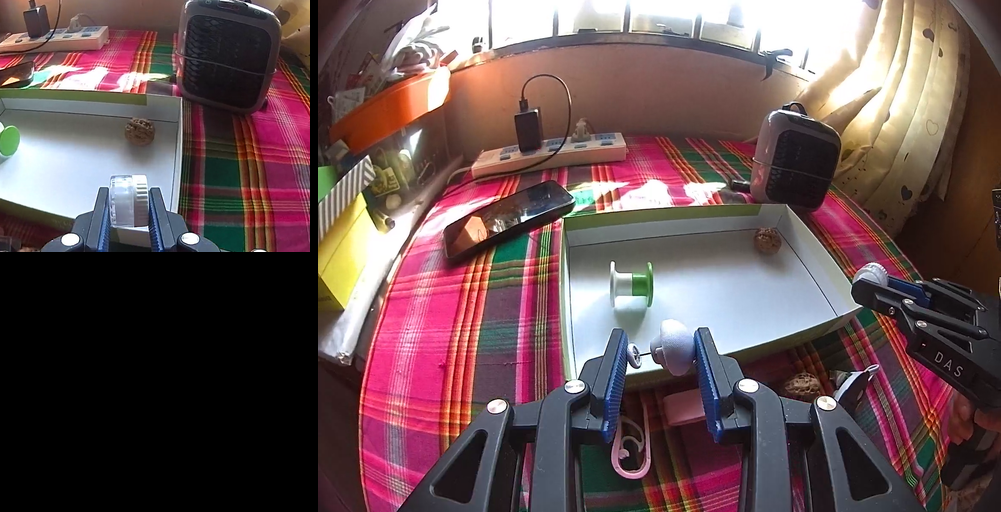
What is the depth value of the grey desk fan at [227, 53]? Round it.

23 cm.

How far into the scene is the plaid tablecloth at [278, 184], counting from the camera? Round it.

21 cm.

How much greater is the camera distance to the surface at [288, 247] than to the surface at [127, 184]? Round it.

5 cm.

